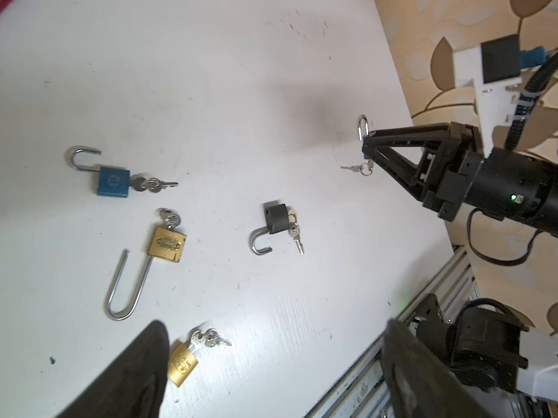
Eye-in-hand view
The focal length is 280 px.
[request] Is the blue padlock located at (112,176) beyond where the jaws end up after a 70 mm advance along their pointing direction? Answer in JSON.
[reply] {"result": true}
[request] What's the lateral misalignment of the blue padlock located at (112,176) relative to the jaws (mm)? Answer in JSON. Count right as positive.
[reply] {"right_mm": -146}
